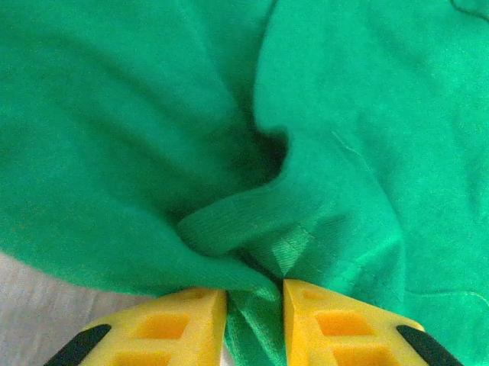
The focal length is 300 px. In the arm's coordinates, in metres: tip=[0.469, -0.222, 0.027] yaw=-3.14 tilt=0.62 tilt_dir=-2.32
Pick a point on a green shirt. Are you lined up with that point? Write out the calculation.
Green shirt: at (344, 114)
Going straight down, the gripper lands at: (252, 296)
Offset right in the picture: about 0.036 m
Offset up in the picture: about 0.060 m
Picture right, in the arm's axes = (cos(yaw), sin(yaw)) = (cos(-3.14), sin(-3.14)) = (-1.000, -0.002)
Picture up, in the arm's axes = (-sin(yaw), cos(yaw)) = (0.002, -1.000)
Move = offset right * picture right + offset up * picture up = 0.036 * (-1.000, -0.002) + 0.060 * (0.002, -1.000) = (-0.036, -0.060) m
Target = tip + move = (0.469, -0.222) + (-0.036, -0.060) = (0.433, -0.282) m
Length of the move = sqrt((-0.036)^2 + (-0.060)^2) = 0.070 m
Lined up (within 0.02 m)? 0.070 >= 0.02, so no
